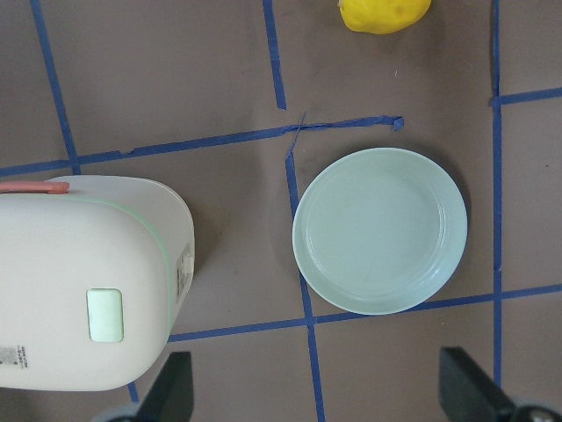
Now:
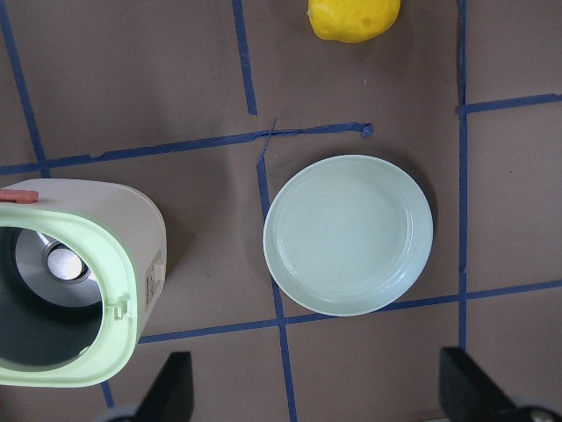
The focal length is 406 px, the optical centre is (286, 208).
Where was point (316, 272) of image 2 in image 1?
[346, 270]
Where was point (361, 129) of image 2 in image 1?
[392, 122]
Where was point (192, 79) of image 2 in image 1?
[222, 74]
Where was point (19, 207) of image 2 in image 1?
[51, 198]
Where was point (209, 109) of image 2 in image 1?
[238, 104]
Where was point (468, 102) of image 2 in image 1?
[502, 93]
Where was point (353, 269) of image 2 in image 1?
[384, 266]
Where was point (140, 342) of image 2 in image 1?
[170, 340]
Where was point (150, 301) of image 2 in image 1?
[180, 294]
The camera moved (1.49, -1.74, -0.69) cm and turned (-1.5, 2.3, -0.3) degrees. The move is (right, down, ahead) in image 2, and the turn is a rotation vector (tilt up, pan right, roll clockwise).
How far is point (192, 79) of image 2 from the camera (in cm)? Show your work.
Same point in image 1: (222, 74)
Lens distortion: small
Without the rotation = (222, 74) rotated by (1.5, -2.3, 0.3) degrees = (205, 61)
Disparity in y = 61 - 79 = -18 px
Pixels from centre = 61 - 208 = -147 px
Depth = (focal length * move down - pixels from centre * move ahead) / disparity = (406 * (-1.74) - (-147) * (-0.69)) / (-18) = (-706.44 - 101.43) / (-18) = -807.87 / (-18) = 44.9 cm
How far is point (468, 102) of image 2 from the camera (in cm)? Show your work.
Same point in image 1: (502, 93)
Lens distortion: small
Without the rotation = (502, 93) rotated by (1.5, -2.3, 0.3) degrees = (484, 85)
Disparity in y = 85 - 102 = -17 px
Pixels from centre = 85 - 208 = -123 px
Depth = (focal length * move down - pixels from centre * move ahead) / disparity = (406 * (-1.74) - (-123) * (-0.69)) / (-17) = (-706.44 - 84.87) / (-17) = -791.31 / (-17) = 46.5 cm
